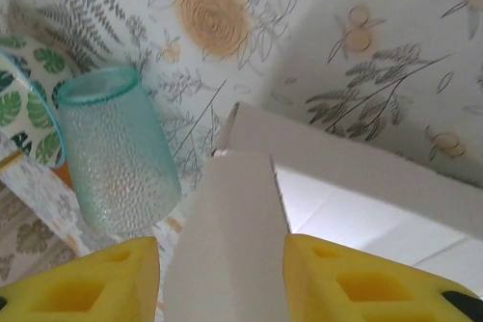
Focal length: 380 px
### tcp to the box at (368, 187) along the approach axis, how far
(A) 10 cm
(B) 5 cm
B

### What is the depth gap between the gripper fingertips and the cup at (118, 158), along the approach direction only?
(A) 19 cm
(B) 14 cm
B

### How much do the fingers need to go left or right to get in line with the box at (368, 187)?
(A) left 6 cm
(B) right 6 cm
B

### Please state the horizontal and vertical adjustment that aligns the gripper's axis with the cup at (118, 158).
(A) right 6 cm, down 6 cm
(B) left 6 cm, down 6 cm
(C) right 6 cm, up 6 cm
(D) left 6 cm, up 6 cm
B

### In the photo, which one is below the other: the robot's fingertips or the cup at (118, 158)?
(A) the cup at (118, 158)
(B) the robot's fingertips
B

